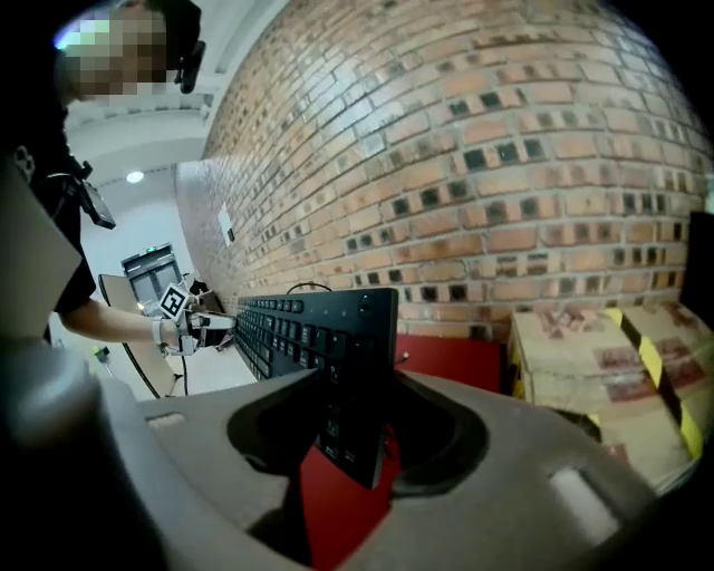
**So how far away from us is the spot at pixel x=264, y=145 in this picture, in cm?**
I'd estimate 57.7 cm.

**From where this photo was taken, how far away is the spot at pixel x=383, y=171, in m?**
0.388 m from the camera.

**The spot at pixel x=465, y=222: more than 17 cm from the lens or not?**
yes

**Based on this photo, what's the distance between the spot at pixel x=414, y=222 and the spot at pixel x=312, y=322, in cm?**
approx 39.4 cm

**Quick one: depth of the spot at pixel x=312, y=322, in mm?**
Approximately 111 mm.

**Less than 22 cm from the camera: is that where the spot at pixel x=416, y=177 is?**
no

